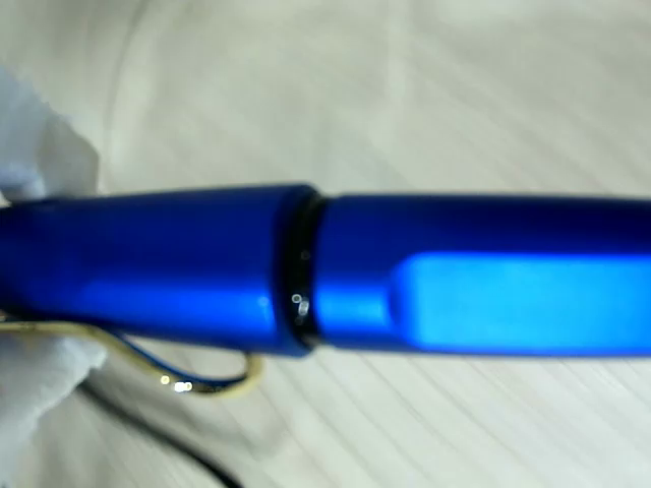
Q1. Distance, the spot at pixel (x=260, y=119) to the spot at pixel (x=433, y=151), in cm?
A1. 5.3 centimeters

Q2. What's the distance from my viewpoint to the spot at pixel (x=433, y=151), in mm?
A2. 129 millimeters

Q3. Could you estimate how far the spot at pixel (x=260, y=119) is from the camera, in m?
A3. 0.157 meters

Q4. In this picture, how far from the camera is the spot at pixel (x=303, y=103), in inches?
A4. 5.9 inches

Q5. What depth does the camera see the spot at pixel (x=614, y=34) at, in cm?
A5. 10.3 centimeters

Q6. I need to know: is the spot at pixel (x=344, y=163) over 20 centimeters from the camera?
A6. no

